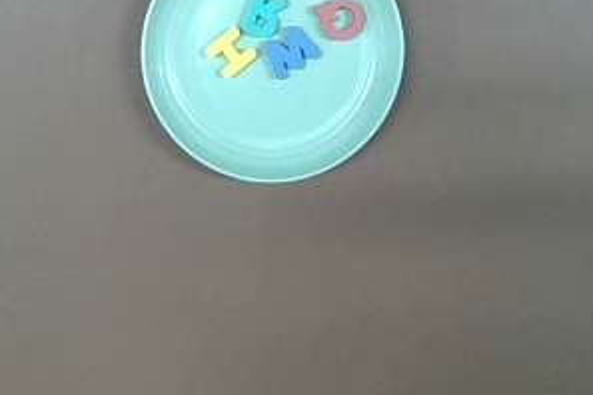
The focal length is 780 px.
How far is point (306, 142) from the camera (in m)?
0.614
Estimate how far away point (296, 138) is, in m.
0.616
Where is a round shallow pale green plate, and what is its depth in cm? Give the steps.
Pixel: (284, 110)
Edges: (142, 50), (404, 50)
Apparent size = 404 - 142 = 262 px
Actual size ~ 19.9 cm
Distance = focal length * actual size / apparent size = 780 * 19.9 / 262 = 59.2 cm
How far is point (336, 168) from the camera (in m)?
0.629
